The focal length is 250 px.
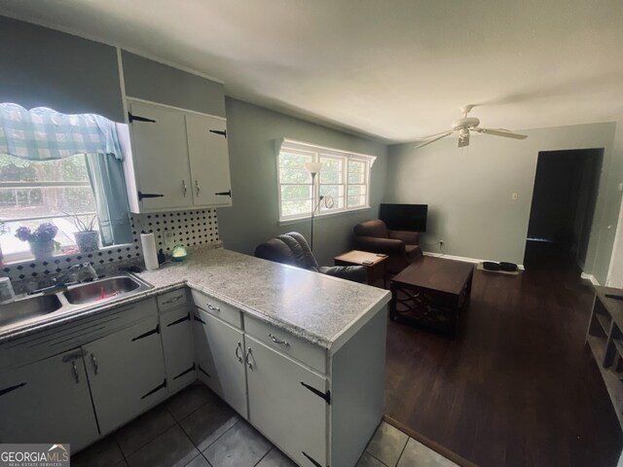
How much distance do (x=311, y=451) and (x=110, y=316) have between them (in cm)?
124

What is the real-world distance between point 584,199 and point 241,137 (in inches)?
258

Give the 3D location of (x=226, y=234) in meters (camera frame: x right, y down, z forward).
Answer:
(-0.89, 0.02, 2.60)

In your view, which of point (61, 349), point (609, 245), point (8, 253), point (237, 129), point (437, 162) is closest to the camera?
point (61, 349)

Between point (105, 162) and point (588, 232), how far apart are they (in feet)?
21.0

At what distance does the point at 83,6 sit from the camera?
4.11ft

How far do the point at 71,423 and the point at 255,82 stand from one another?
2.58m

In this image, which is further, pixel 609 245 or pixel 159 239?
pixel 609 245

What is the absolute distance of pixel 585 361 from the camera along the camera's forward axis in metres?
2.06

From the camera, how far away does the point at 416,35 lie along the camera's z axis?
1.51 m

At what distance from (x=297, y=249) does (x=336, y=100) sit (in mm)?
1664

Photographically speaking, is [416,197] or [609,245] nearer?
[609,245]

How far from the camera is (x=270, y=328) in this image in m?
1.19

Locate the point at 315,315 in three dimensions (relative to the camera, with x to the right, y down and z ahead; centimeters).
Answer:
(2, 38, 116)

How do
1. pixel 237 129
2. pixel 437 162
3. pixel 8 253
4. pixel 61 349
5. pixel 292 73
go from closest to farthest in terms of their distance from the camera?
pixel 61 349, pixel 8 253, pixel 292 73, pixel 237 129, pixel 437 162

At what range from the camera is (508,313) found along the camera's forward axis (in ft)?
9.41

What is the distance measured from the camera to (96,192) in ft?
5.76

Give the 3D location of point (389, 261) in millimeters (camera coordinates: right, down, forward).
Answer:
(1251, 443, 3975)

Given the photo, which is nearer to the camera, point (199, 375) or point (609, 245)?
point (199, 375)

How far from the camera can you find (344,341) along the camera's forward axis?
1.03m

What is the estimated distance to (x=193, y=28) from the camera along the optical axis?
143 cm

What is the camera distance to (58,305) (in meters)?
1.42

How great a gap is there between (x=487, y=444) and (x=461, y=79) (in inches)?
103
